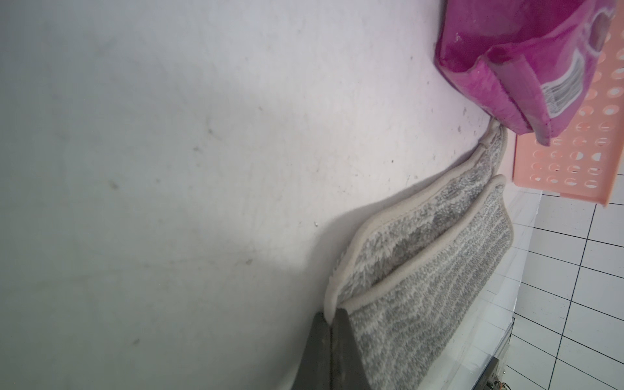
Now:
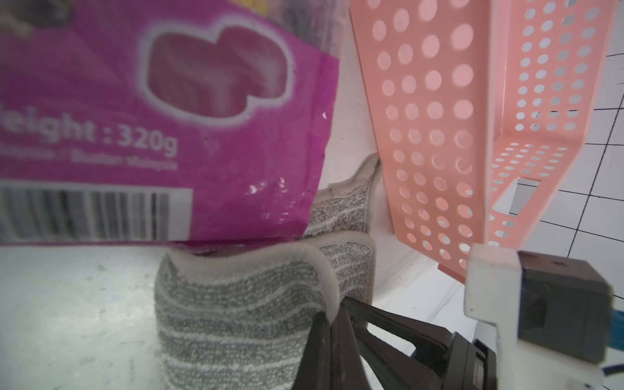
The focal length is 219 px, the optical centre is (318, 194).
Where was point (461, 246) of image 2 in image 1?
[587, 172]
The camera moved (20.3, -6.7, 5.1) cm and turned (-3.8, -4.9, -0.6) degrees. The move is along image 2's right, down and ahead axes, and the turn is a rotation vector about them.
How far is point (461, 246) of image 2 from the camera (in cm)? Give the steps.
In image 1: (587, 172)
Lens distortion: small
Without the rotation = (587, 172) rotated by (3.8, 4.9, 0.6) degrees = (643, 157)
Parallax in x = 643 − 461 = 182 px
Pixels from centre = 643 − 318 = 325 px
Depth = (focal length × move right − pixels from centre × move ahead) ÷ parallax = (219 × 20.3 − 325 × 5.1) ÷ 182 = (4445.7 − 1657.5) ÷ 182 = 2788.2 ÷ 182 = 15.3 cm
